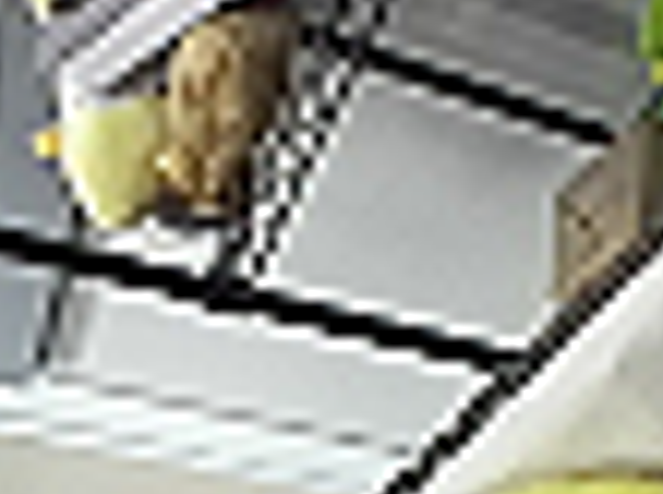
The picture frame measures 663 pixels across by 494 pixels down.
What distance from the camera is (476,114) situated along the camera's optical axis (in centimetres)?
123.4

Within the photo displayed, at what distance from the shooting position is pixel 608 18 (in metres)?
1.10

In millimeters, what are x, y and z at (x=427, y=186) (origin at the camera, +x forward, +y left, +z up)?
(1337, -124, 75)

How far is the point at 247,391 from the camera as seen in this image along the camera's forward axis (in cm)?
184.8

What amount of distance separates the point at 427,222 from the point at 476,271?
12.7 centimetres

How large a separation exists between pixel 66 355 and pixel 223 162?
106.7cm

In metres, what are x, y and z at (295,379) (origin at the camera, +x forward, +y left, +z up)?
(1.808, 0.056, -0.226)

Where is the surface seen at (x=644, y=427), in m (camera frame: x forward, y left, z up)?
(0.249, -0.077, -0.044)

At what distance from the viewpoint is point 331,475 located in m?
2.03

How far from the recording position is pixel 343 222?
1412mm

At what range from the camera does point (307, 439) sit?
6.395 ft

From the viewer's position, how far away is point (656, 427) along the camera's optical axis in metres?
0.25

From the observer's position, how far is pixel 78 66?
0.83 m

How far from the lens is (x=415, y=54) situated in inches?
45.85
